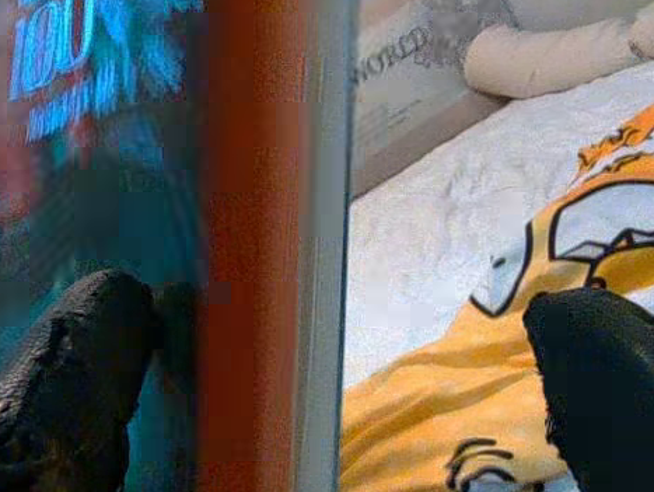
Q1. From the camera's point of view, is the spot at pixel [300, 351] or the spot at pixel [635, 482] farther away?
A1. The spot at pixel [300, 351].

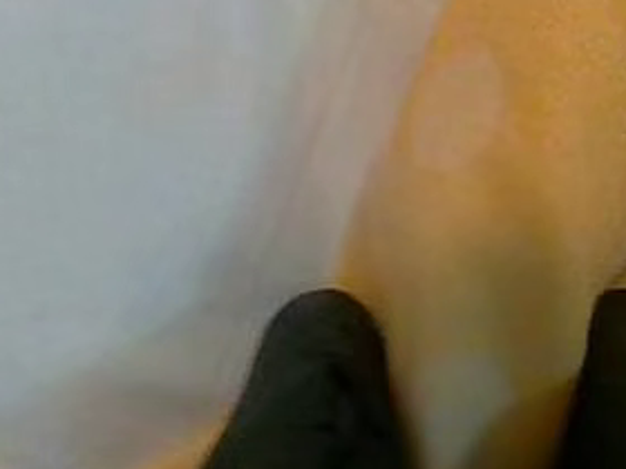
Q2. From the camera's point of view, is the spot at pixel [215, 3] or the spot at pixel [564, 273] farther away?
A2. The spot at pixel [215, 3].

